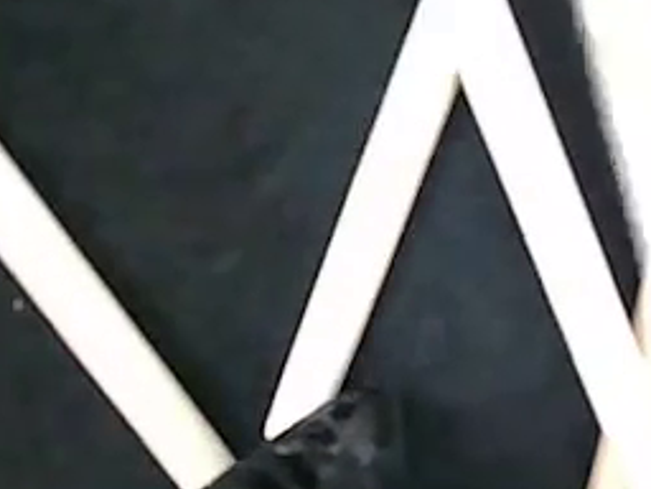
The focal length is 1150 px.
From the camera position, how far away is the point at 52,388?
0.120 metres

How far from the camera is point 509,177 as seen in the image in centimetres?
10.6

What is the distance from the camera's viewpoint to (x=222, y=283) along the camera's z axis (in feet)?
0.373

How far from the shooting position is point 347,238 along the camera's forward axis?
0.110 meters

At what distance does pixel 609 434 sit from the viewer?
11.5 centimetres

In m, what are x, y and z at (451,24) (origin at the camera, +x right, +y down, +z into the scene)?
(0.011, -0.019, 0.101)

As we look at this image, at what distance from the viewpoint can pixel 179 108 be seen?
107mm

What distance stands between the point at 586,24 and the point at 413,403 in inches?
1.65

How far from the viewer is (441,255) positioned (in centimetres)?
11.0

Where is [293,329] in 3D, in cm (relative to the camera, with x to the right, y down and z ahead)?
(-0.3, 0.8, 11.5)

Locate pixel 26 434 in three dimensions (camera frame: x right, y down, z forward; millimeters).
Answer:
(-30, 19, 123)

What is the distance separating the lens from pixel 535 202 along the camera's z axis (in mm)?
107

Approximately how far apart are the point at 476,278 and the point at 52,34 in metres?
0.044

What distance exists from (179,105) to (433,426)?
1.60 inches

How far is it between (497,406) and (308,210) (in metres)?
0.028

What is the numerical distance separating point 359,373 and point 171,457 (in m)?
0.022

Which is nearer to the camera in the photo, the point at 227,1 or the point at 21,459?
the point at 227,1

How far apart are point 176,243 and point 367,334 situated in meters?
0.020

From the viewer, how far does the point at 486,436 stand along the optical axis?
0.385 ft
